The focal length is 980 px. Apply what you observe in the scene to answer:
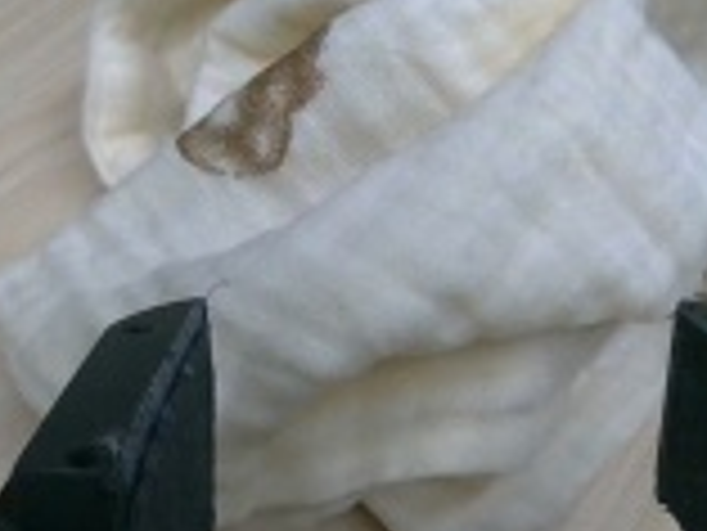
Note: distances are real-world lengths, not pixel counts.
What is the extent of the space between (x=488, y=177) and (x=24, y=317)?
2.59 inches

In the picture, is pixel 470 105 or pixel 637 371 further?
pixel 637 371

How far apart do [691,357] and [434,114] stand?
1.96 inches

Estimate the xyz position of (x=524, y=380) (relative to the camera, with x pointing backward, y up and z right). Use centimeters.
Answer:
(-12.2, -1.4, 2.1)

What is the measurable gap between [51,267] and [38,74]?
0.255 feet

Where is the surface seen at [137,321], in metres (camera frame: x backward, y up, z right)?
(-0.094, -0.006, -0.021)

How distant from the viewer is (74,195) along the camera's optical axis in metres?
0.178

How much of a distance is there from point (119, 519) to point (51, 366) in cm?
6.6

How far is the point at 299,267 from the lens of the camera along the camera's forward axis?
11.3cm

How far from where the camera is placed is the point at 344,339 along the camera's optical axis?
113mm

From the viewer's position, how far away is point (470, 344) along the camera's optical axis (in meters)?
0.120

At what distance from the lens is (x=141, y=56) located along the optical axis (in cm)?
18.0

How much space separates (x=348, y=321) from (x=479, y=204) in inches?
0.80

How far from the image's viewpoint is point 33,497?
0.225ft

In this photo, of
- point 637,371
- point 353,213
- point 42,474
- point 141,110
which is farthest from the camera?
point 141,110

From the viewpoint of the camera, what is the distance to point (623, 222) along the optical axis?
11.9 centimetres

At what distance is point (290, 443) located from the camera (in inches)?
4.91

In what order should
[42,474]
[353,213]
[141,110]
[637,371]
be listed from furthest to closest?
[141,110], [637,371], [353,213], [42,474]

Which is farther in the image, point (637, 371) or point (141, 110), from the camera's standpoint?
point (141, 110)

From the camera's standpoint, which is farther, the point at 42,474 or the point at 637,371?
the point at 637,371

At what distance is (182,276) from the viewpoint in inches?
4.32

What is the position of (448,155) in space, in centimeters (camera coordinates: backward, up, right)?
(-11.6, 1.3, 1.1)
